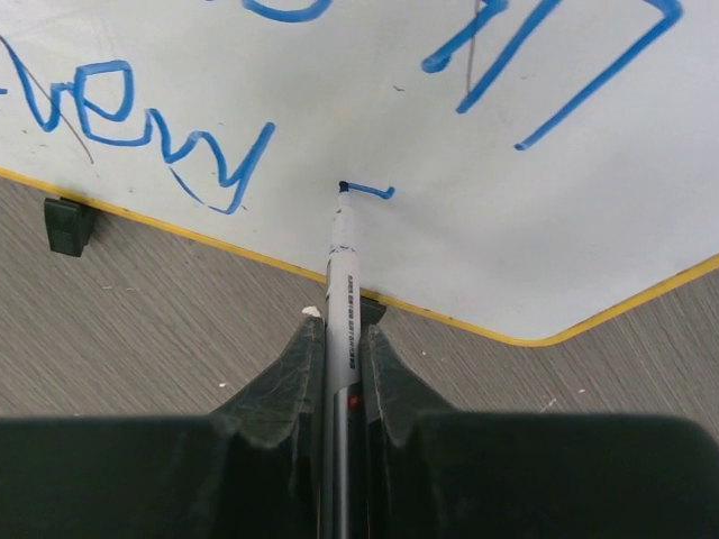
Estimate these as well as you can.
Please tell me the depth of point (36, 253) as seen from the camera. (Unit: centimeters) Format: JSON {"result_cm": 23.7}
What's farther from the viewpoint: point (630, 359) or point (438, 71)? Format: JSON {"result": "point (630, 359)"}
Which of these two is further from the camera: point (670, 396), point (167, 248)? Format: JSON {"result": "point (670, 396)"}
